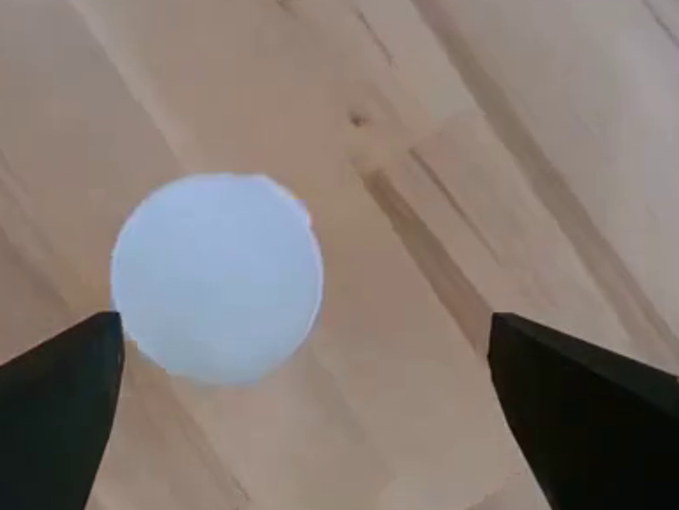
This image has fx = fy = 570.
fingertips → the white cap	1.0 inches
